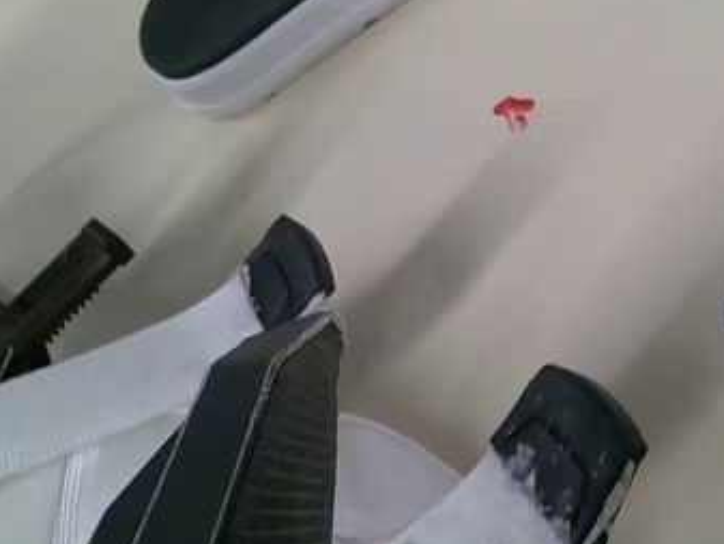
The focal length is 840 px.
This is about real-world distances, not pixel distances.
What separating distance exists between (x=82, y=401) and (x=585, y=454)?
0.12 meters

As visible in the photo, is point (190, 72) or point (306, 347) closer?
point (306, 347)

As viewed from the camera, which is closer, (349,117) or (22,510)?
(22,510)

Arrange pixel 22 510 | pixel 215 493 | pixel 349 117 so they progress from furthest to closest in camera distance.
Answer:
1. pixel 349 117
2. pixel 22 510
3. pixel 215 493

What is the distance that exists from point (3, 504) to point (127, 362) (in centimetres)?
3.7

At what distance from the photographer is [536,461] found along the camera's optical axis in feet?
0.37

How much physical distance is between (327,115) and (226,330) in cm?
12.1

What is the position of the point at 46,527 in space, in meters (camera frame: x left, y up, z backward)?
(0.065, -0.053, -0.184)

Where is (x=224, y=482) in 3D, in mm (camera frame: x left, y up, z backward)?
(11, -17, -69)

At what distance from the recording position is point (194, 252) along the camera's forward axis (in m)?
0.29

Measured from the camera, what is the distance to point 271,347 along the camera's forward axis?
0.09m

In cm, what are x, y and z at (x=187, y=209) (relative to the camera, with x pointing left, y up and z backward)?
(6.1, 2.2, -31.1)

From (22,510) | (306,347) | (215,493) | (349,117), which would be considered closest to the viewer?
(215,493)

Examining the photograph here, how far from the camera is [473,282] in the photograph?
0.22 meters

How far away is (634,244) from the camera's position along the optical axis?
7.73 inches

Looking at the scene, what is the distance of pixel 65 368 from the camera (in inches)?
7.68

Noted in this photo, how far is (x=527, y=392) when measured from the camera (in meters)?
0.13

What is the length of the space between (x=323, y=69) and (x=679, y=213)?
0.16 meters

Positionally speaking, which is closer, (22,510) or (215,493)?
(215,493)

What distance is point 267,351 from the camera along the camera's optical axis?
0.285ft

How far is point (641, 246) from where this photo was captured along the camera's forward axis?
195 mm

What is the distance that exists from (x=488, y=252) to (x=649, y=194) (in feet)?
0.15

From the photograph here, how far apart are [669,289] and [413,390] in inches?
2.66
